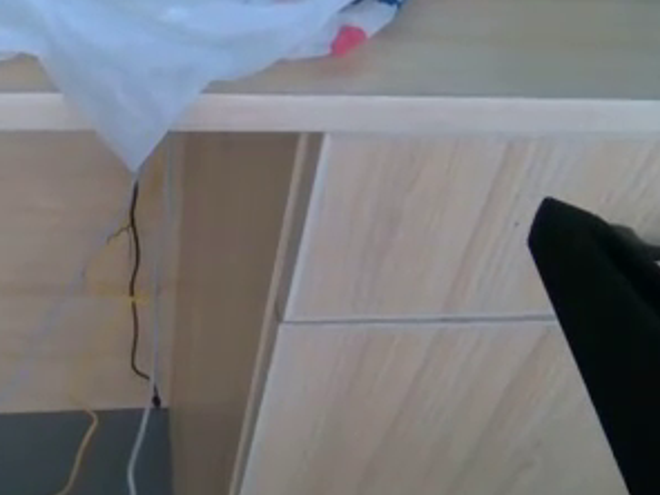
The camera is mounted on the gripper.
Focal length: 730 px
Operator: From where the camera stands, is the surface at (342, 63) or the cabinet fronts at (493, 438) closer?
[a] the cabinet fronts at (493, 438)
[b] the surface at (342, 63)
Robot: [b] the surface at (342, 63)
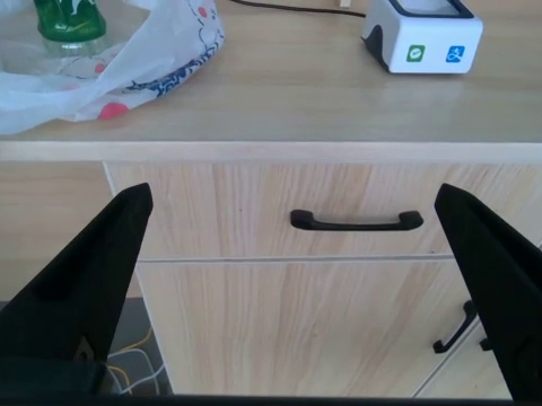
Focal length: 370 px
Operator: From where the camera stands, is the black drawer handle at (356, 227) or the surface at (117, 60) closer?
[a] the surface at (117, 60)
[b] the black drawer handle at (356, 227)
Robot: [a] the surface at (117, 60)
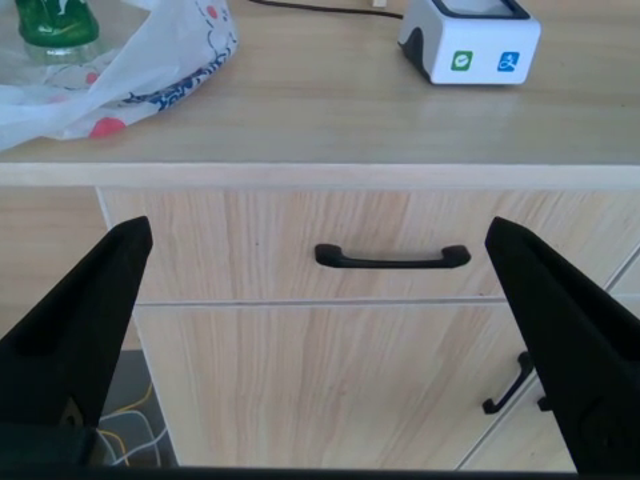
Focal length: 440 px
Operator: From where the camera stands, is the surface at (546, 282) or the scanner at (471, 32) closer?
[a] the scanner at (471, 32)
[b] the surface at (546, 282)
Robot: [b] the surface at (546, 282)
